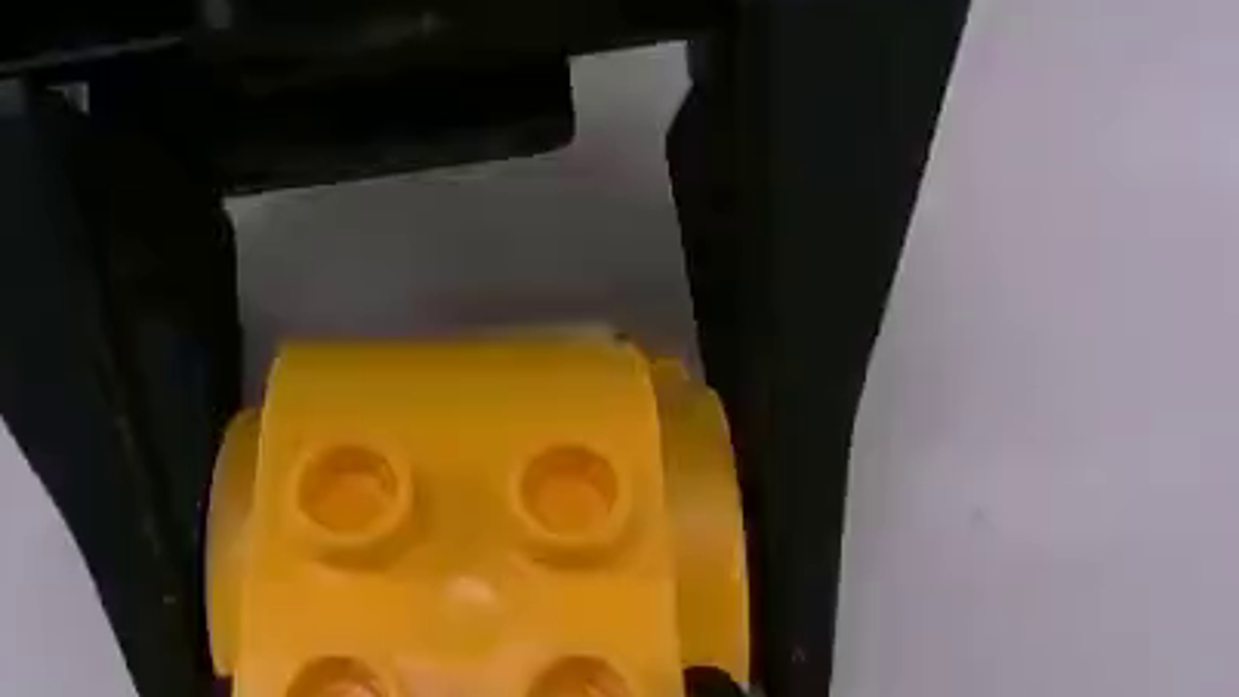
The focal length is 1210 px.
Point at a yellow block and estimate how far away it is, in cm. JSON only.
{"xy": [476, 547], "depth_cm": 9.1}
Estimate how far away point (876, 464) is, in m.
0.15
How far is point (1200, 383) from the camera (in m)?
0.15
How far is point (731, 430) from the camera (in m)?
0.12
